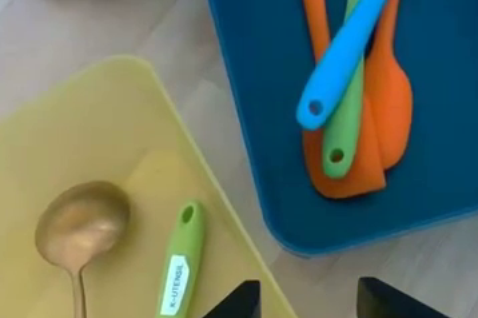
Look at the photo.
Prompt: Looking down from my wrist, is the metal spoon at 80,246 off to my left? Return a boolean.
Response: true

Prompt: How far in front of the tool tip does the metal spoon at 80,246 sit along the tool axis, ignoring sideways offset?
Response: The remaining forward travel before the fingers are even with the metal spoon at 80,246 is 0.10 m.

Prompt: sideways offset the green-handled utensil at 174,279 vs gripper
Response: The arm's lateral step to align the jaws with the green-handled utensil at 174,279 is 0.05 m left.

Prompt: Ignoring left-right and up-down, how far ahead of the fingers along the tool axis is the green-handled utensil at 174,279?
Response: Moving straight along its axis, the tool tip reaches the level of the green-handled utensil at 174,279 after 0.09 m.

